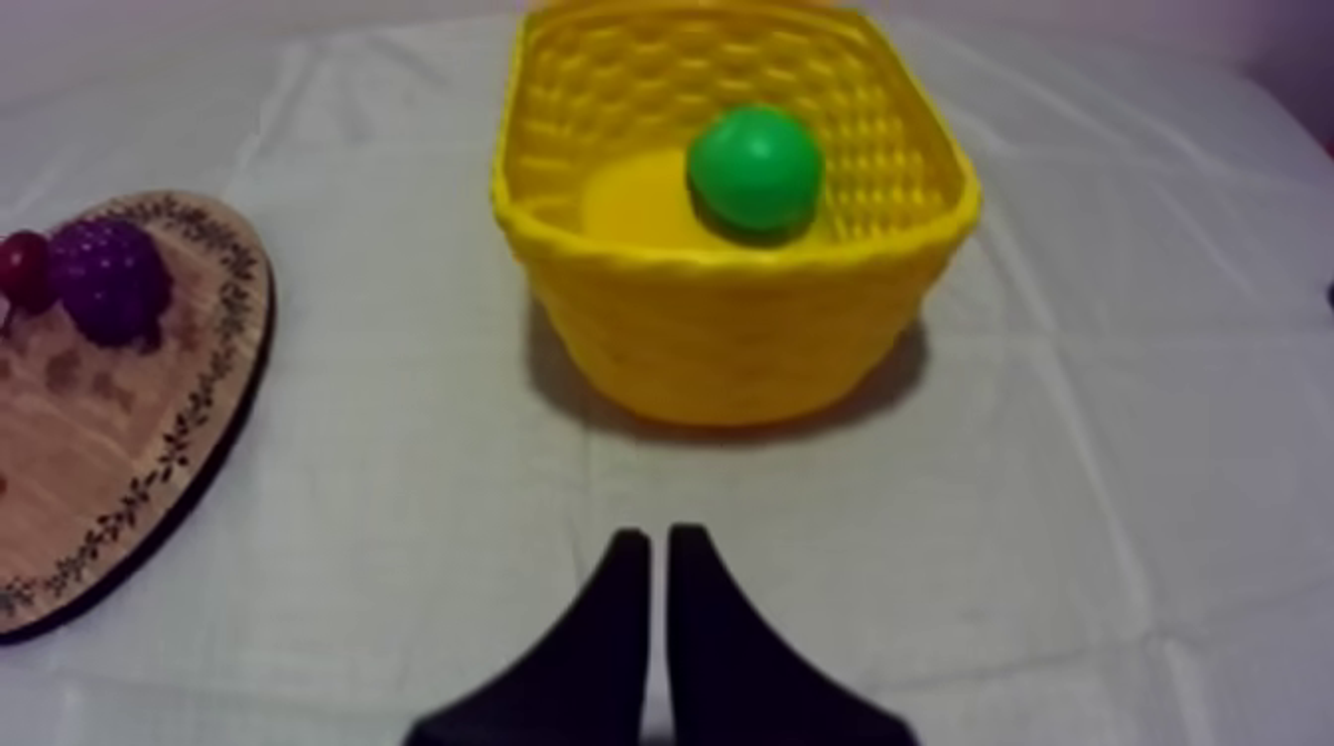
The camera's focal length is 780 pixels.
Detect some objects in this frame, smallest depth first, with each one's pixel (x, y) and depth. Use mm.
1. yellow basket: [691, 334]; 260 mm
2. brown wooden board: [104, 453]; 291 mm
3. purple toy grapes: [110, 276]; 312 mm
4. green ball: [759, 169]; 358 mm

